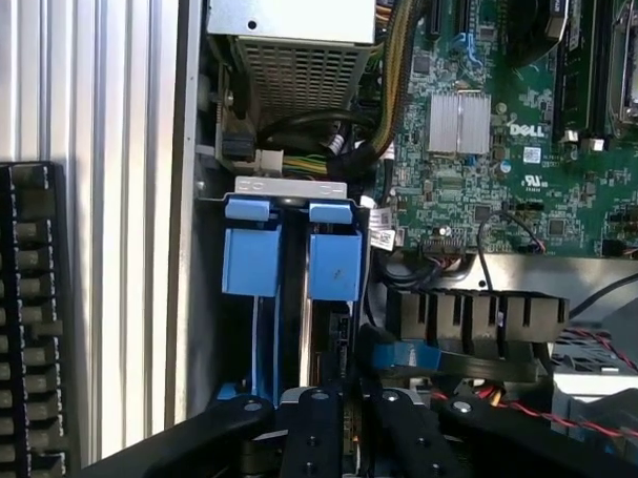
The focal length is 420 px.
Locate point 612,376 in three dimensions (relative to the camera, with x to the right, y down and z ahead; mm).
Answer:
(168, 79, 236)

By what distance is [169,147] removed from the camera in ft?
1.050

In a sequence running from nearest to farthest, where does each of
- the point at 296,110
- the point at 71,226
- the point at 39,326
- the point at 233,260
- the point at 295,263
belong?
the point at 233,260 → the point at 295,263 → the point at 296,110 → the point at 39,326 → the point at 71,226

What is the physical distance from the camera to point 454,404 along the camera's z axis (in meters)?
0.103

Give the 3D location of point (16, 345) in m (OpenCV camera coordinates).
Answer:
(-0.213, 0.075, 0.286)

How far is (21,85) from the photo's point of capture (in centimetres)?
31.1

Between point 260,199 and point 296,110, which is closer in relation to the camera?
point 260,199

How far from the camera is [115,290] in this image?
12.72 inches

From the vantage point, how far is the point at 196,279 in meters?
0.157

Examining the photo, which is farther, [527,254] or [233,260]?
[527,254]

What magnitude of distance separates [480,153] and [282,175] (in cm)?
15.6

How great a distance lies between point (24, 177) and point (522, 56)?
0.347 metres

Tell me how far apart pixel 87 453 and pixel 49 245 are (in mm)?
169

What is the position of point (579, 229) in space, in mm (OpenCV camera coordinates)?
(199, -7, 315)

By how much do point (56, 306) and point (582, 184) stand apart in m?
0.404

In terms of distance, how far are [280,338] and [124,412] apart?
20.4 centimetres

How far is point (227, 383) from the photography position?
0.709 ft

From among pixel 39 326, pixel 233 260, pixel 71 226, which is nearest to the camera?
pixel 233 260

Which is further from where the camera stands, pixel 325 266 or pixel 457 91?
pixel 457 91

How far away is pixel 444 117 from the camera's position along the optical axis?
29.7 cm

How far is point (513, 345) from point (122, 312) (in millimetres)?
281

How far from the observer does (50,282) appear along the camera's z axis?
0.962 feet

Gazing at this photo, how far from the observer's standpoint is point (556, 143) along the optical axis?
12.21 inches
